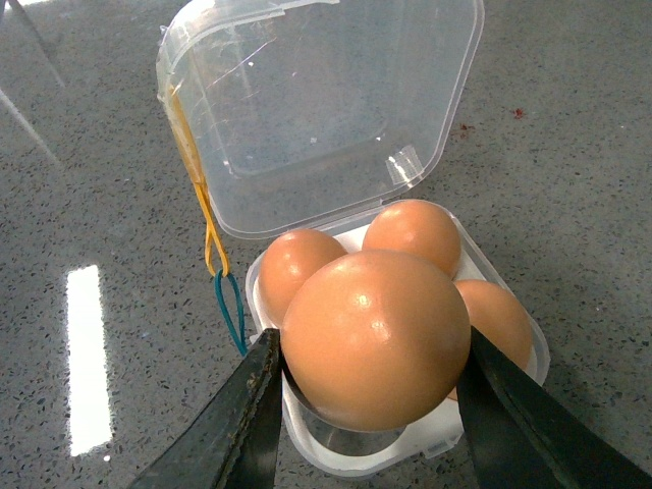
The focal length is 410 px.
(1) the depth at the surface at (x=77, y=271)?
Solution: Approximately 22.9 cm.
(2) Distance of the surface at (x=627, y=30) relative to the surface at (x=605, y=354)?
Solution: Approximately 33.4 cm.
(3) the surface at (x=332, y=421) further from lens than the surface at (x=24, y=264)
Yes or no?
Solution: No.
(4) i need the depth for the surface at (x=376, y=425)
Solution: Approximately 8.3 cm.
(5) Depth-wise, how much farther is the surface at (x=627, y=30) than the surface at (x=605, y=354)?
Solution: Approximately 17.7 cm.
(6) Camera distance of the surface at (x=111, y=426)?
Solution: Approximately 17.6 cm.
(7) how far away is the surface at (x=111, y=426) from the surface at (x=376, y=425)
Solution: Approximately 14.7 cm.
